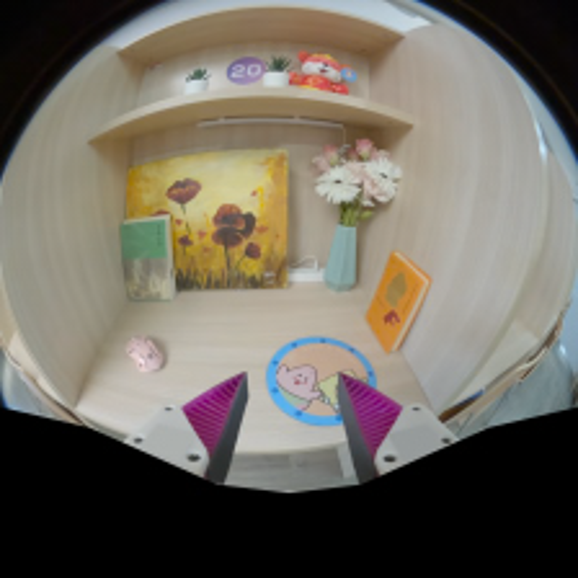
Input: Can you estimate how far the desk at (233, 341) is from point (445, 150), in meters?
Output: 0.581m
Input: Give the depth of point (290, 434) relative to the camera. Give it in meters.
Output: 0.308m
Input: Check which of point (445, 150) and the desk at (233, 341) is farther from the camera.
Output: The desk at (233, 341)
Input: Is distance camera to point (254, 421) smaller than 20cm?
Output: No
